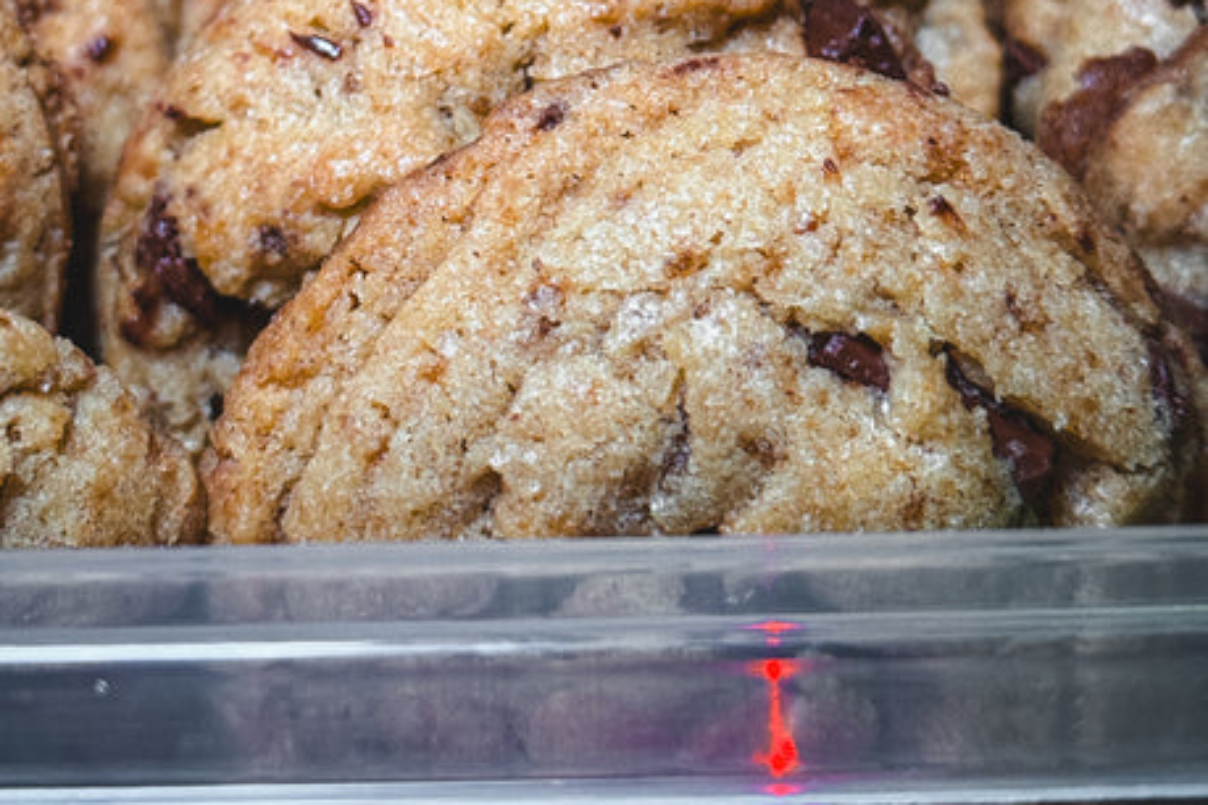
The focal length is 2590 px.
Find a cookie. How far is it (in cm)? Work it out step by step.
Position in the image: (711, 330)
Edge pixels: (246, 361), (1154, 306)
Apparent size = √((1154 − 246)² + (361 − 306)²) = 910 px
Real size ≈ 7.4 cm
Distance = focal length × real size ÷ apparent size = 2590 × 7.4 ÷ 910 = 21.1 cm
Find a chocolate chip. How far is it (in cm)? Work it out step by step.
Position in the image: (1011, 435)
Edge pixels: (946, 351), (1048, 493)
Apparent size = √((1048 − 946)² + (493 − 351)²) = 175 px
Real size ≈ 1.4 cm
Distance = focal length × real size ÷ apparent size = 2590 × 1.4 ÷ 175 = 20.7 cm
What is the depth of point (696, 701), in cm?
18.6
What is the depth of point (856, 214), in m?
0.210
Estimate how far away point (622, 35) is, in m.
0.234
